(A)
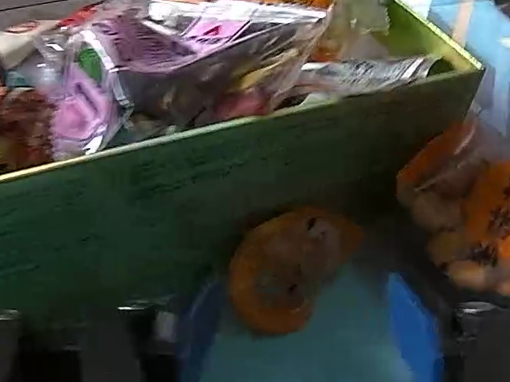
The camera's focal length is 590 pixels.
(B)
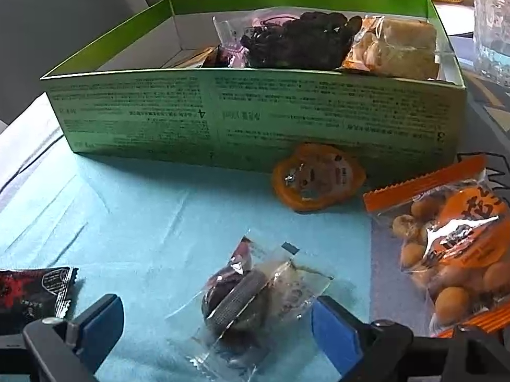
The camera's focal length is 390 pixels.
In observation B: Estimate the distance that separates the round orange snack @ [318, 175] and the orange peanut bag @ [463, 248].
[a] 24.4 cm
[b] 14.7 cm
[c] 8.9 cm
c

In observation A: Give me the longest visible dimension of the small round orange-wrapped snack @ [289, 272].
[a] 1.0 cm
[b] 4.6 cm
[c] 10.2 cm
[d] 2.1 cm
b

